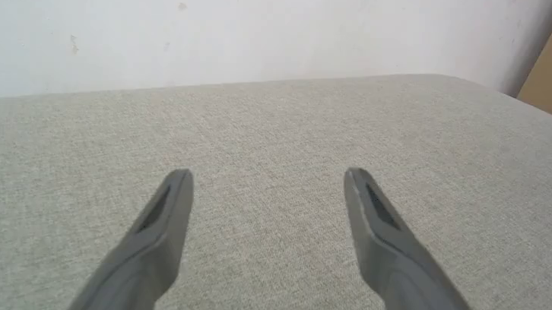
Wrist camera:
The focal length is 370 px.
**Question:** Find the depth of point x=174, y=137. (in cm)
**Answer:** about 24.8 centimetres

**Question:** how far away is point x=385, y=42 from the camera in this shot
(in cm)
**Answer:** about 66.3 centimetres

**Question:** As seen in the photo, which lies farther from the camera: point x=325, y=91 or point x=512, y=175?
**Answer:** point x=325, y=91

**Question:** What's the depth to point x=66, y=156, in cm?
**Answer:** about 21.9 centimetres

**Question:** Calculate the distance from point x=385, y=42 to point x=325, y=91. (in cm)
**Answer:** about 36.6 centimetres

**Question:** Please tell me the depth of point x=505, y=252 as seen from the camera. (in cm)
**Answer:** about 20.6 centimetres

**Question:** Give me the depth of point x=170, y=151. (in cm)
**Answer:** about 23.4 centimetres

